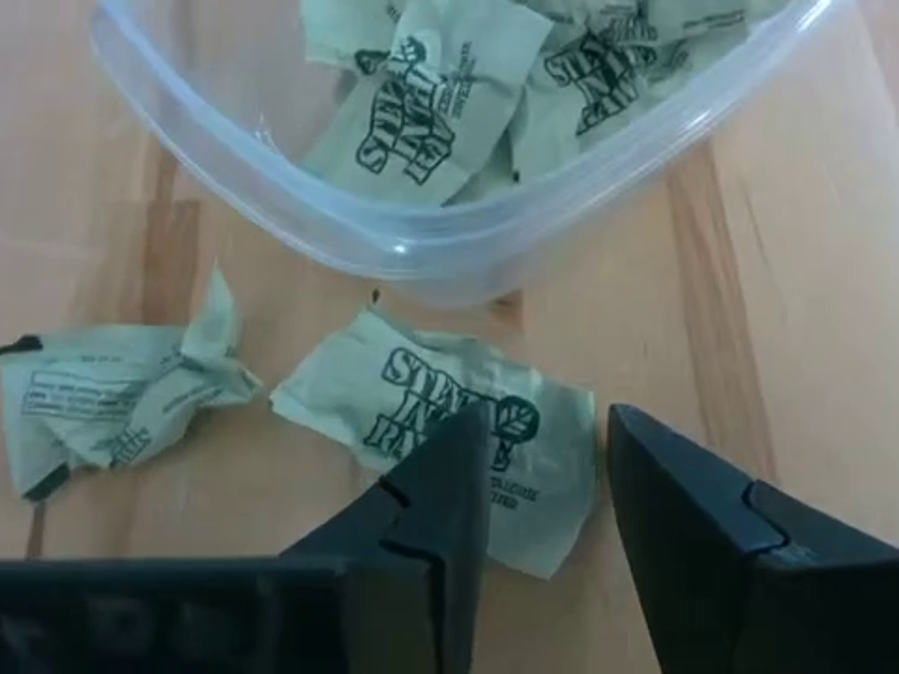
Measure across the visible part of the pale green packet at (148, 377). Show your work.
Physical size ~ 3.8 cm
Edges: (4, 428), (235, 347)
Apparent size = sqrt((235 - 4)**2 + (428 - 347)**2) = 245 px
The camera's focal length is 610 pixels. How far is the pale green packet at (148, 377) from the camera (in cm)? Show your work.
Distance from the camera = focal length * physical size / apparent size = 610 * 3.8 / 245 = 9.5 cm
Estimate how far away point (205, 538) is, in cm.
10.3
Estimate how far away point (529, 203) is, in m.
0.074
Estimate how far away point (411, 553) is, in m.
0.058
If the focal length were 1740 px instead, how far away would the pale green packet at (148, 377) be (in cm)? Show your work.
Distance from the camera = focal length * physical size / apparent size = 1740 * 3.8 / 245 = 27.0 cm
